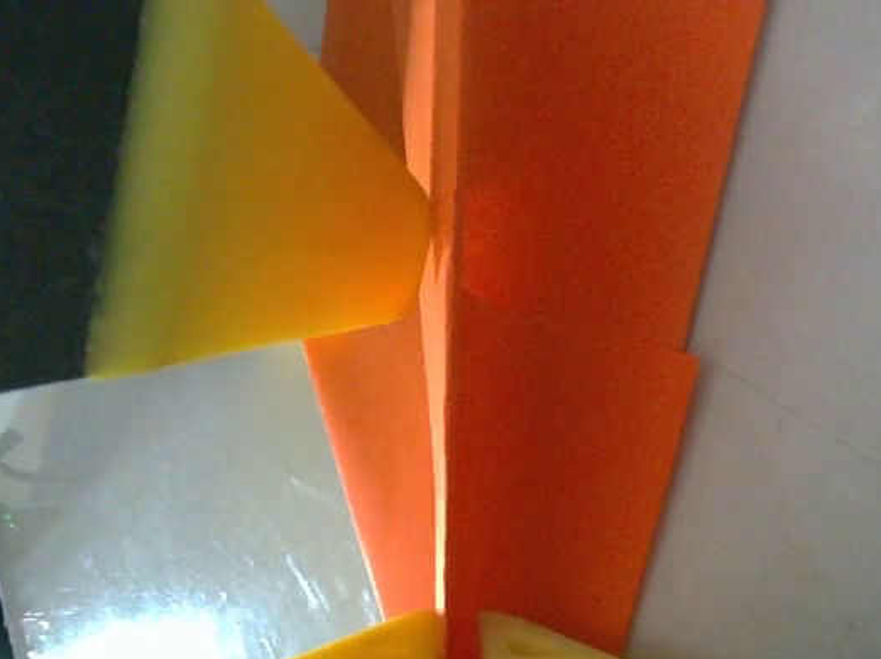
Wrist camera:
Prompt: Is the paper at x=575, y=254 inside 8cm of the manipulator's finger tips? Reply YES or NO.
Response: YES

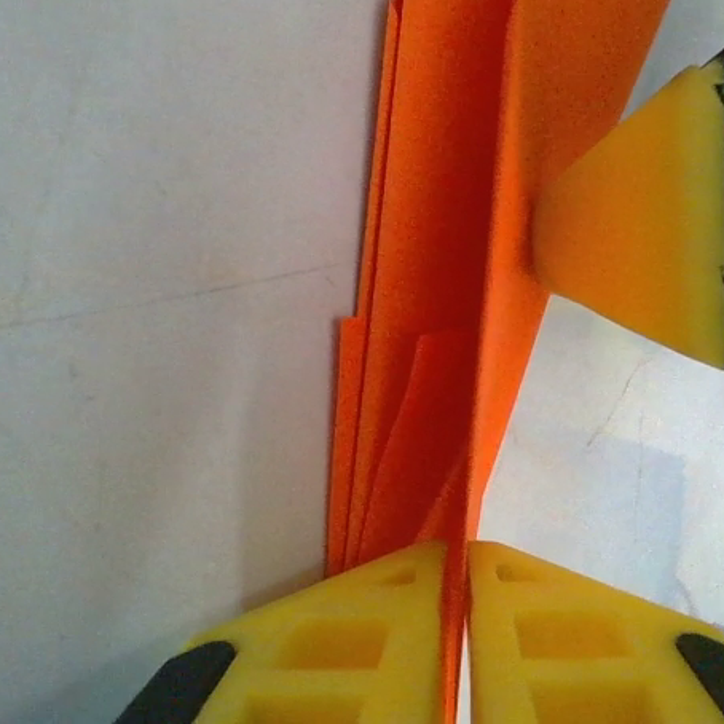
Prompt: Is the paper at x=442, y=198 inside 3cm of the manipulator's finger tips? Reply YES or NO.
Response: NO

